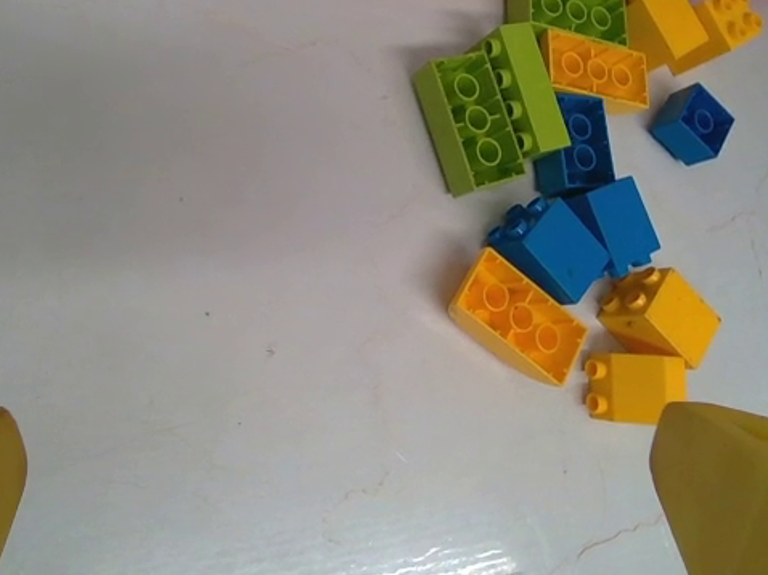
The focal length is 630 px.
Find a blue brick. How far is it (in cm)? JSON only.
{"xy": [540, 236], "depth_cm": 27.8}
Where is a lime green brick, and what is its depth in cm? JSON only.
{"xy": [458, 95], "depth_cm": 29.1}
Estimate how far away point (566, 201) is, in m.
0.301
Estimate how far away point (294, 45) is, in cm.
29.1
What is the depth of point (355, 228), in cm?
28.3
